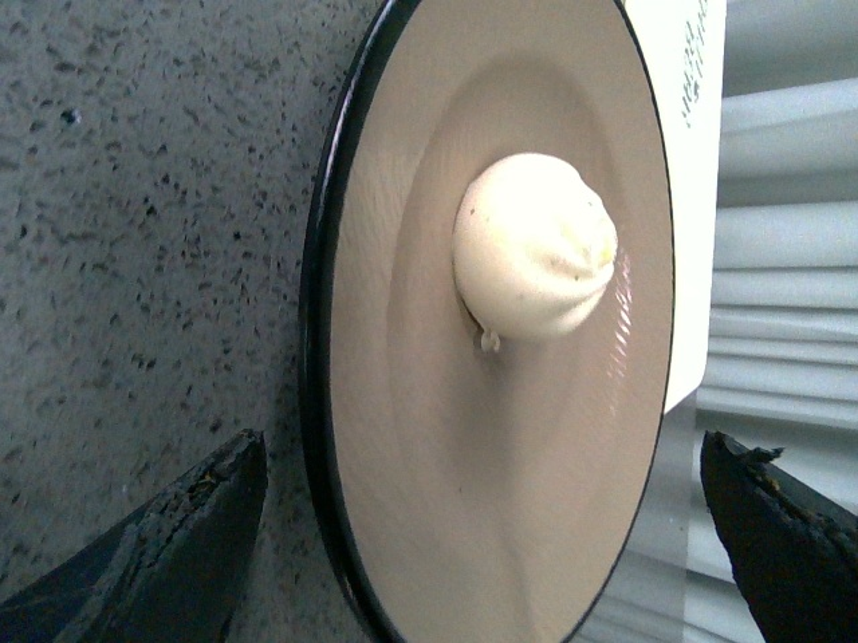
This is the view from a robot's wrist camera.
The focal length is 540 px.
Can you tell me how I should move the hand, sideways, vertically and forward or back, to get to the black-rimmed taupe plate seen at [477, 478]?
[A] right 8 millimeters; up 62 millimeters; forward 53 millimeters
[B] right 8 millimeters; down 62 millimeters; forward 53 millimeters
B
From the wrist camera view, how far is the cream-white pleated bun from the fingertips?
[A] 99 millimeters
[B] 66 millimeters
B
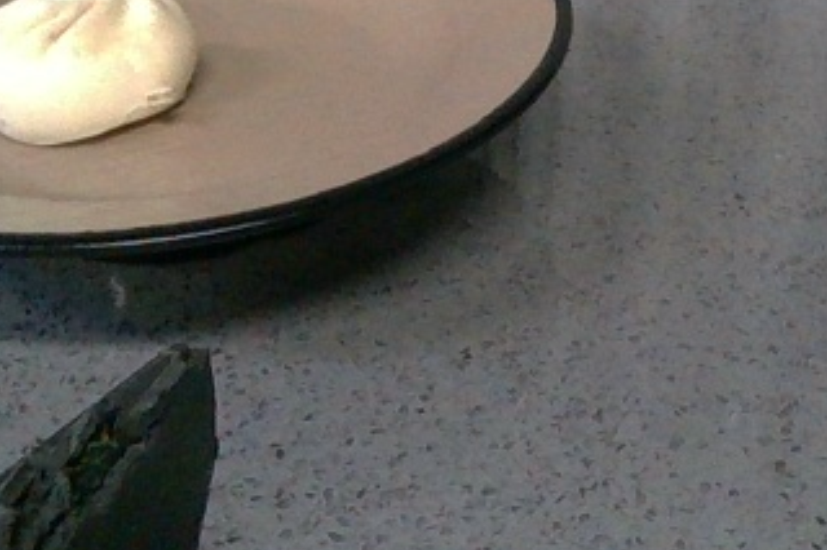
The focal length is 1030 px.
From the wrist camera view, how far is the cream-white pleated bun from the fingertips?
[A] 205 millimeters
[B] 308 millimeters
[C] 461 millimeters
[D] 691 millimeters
A
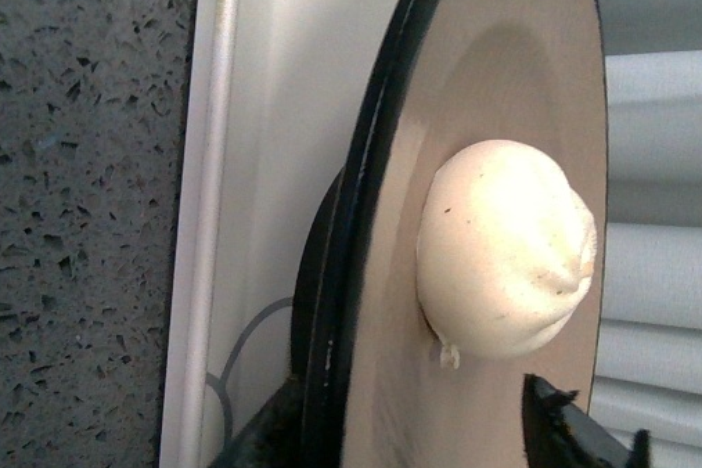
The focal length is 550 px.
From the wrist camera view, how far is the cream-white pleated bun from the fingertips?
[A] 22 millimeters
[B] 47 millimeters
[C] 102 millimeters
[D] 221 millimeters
B
